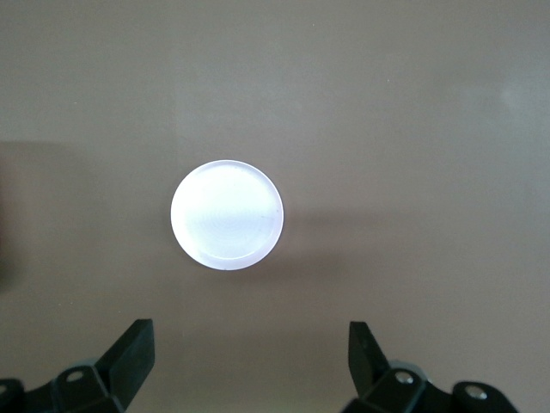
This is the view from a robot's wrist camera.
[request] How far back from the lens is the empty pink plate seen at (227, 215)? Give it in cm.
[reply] The empty pink plate seen at (227, 215) sits about 56.4 centimeters away.
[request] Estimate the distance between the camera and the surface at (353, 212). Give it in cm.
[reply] It's 57.6 centimeters away.
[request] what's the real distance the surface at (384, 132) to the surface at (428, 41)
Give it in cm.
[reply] Estimated: 16.0 centimeters.
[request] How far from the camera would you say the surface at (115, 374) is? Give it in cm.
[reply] 11.4 centimeters from the camera.
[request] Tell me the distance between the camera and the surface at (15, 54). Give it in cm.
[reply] Maybe 51.3 centimeters.
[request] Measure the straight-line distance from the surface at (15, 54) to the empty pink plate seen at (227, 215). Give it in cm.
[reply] About 41.1 centimeters apart.
